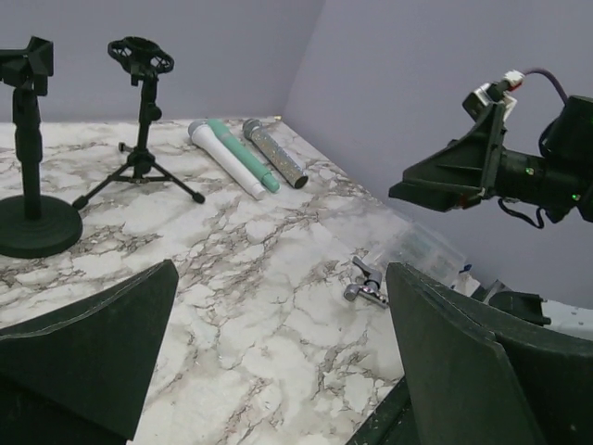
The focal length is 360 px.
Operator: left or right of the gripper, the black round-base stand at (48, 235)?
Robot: Left.
